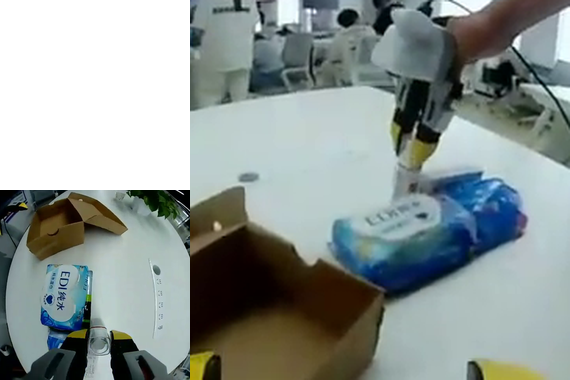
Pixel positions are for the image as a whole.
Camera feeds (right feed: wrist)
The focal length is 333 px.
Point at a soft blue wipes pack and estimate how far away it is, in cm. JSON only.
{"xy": [407, 229], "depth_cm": 34.8}
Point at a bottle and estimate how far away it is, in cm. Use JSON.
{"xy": [406, 185], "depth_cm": 44.5}
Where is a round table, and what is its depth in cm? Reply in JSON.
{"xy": [290, 158], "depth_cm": 65.0}
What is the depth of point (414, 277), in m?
0.35
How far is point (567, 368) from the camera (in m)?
0.26
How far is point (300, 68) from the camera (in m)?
3.07
